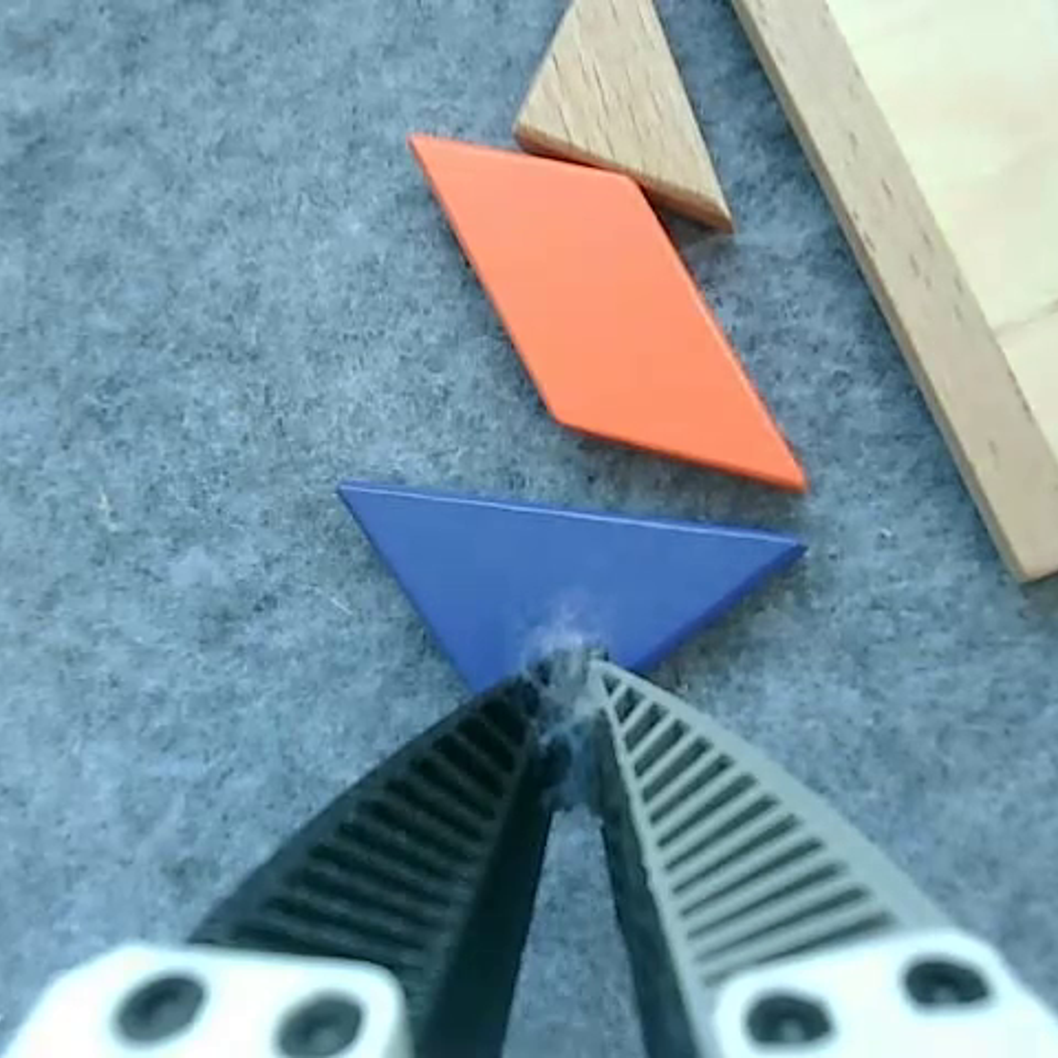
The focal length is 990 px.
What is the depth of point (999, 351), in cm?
12.5
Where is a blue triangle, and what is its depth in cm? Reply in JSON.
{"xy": [512, 583], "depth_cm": 13.4}
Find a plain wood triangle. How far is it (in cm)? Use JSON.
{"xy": [609, 104], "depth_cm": 13.8}
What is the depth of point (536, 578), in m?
0.133
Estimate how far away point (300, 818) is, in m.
0.146
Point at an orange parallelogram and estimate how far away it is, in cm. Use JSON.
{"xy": [629, 358], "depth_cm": 13.4}
